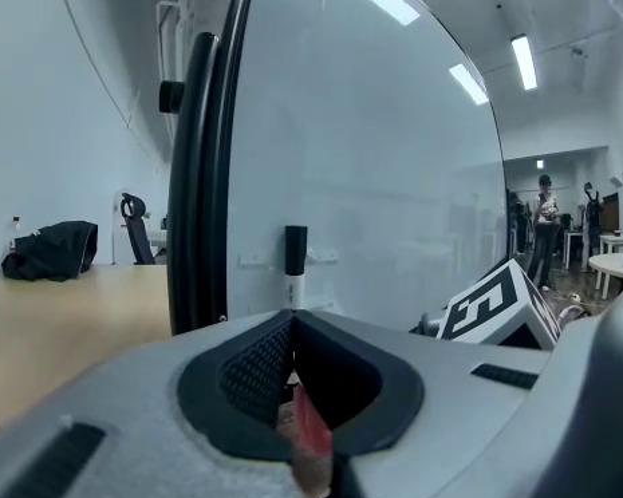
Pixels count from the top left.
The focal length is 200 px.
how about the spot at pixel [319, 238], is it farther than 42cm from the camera Nope.
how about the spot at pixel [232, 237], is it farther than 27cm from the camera Nope.
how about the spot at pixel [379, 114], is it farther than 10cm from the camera Yep.
